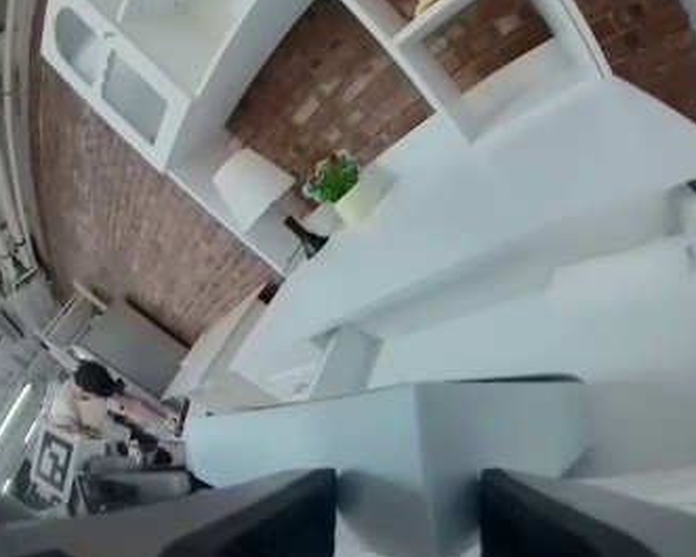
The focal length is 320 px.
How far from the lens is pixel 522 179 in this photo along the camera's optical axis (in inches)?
14.15

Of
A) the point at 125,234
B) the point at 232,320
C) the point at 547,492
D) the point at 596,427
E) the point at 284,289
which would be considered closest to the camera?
the point at 547,492

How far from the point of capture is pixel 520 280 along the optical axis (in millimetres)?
357

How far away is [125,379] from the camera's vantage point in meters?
2.154

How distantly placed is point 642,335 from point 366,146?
0.913m

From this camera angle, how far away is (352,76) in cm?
84.2

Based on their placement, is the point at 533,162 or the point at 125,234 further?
the point at 125,234

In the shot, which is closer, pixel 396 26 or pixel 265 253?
pixel 396 26

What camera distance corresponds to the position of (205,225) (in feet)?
4.980

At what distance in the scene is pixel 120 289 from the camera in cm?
239.6

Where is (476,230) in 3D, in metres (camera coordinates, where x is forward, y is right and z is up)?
(0.358, 0.151, 0.060)

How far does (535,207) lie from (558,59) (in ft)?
1.782

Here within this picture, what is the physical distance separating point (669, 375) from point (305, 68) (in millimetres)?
1059

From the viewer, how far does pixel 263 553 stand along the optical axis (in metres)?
0.064

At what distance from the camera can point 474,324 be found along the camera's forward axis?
41.4 centimetres

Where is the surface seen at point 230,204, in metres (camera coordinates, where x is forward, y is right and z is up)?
(0.907, -0.340, 0.213)

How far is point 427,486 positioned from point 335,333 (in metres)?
0.494

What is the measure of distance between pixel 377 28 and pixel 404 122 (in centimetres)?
40.7

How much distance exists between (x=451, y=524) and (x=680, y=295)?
313mm

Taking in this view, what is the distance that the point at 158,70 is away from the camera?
66.8 cm

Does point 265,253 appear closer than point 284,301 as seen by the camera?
No

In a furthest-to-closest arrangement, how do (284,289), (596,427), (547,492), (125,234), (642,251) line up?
(125,234), (284,289), (642,251), (596,427), (547,492)

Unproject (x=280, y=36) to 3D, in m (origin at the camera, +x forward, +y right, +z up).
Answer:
(0.754, -0.196, 0.639)
